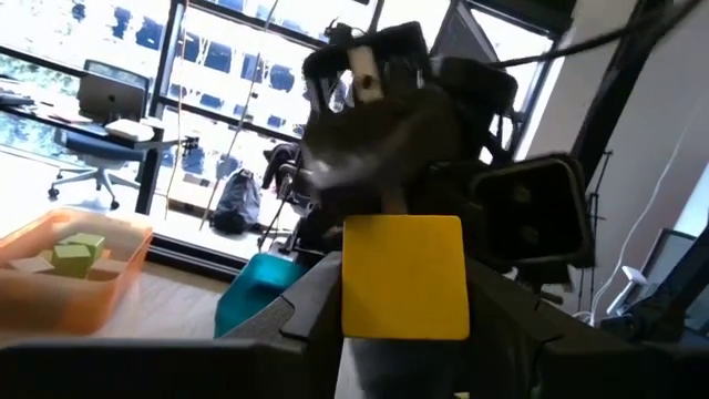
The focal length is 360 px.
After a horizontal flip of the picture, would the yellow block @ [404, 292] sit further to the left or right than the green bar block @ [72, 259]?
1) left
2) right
1) left
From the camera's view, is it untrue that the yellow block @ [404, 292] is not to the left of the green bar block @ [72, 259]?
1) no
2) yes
1) no
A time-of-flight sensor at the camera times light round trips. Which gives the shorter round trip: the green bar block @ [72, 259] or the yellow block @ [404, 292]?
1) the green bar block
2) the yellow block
2) the yellow block
